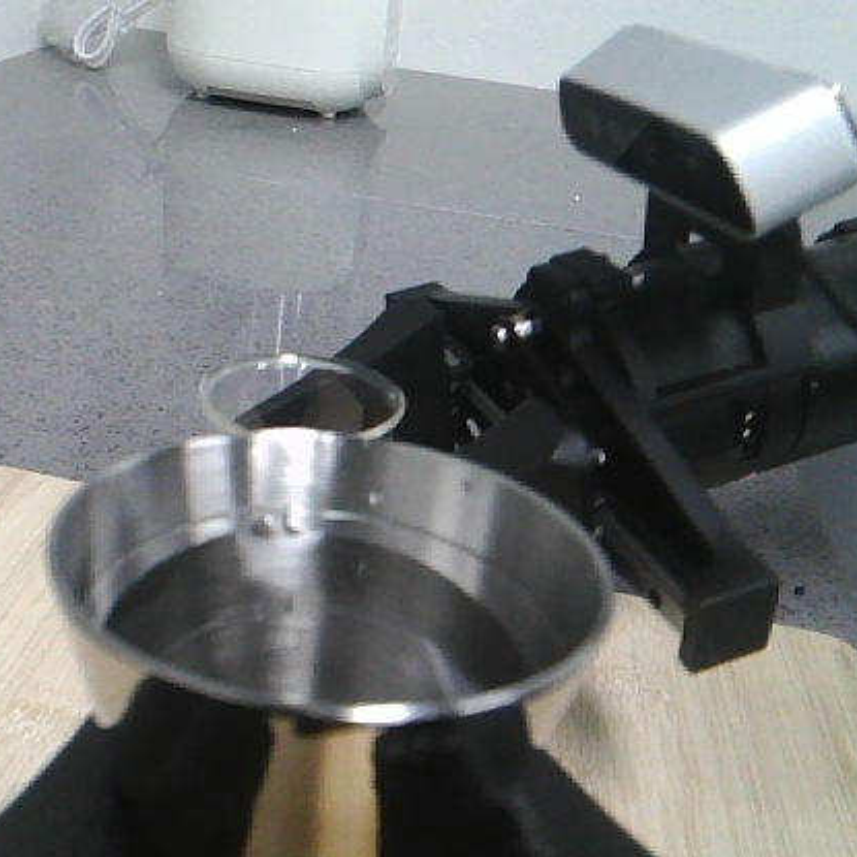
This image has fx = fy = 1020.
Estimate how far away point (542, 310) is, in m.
0.253
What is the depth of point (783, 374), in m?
0.246
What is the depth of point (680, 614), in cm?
20.5
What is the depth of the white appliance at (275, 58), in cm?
93.3
